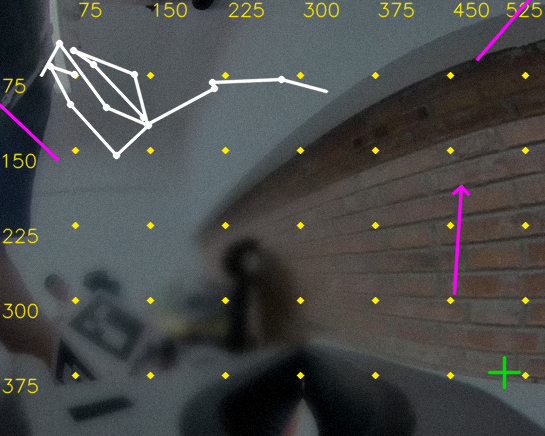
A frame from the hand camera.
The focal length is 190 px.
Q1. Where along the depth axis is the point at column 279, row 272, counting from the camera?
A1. 80.7 centimetres

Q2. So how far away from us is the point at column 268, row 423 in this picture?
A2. 6.0 centimetres

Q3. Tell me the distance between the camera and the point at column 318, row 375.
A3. 7.7 centimetres

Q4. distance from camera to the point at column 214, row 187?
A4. 115.6 centimetres

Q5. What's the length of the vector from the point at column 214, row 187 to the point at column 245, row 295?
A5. 70.2 centimetres

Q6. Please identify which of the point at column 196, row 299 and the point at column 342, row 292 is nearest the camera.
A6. The point at column 342, row 292

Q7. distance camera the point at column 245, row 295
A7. 68.0 centimetres

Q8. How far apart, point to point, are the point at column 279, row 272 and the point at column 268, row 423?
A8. 76.0 centimetres

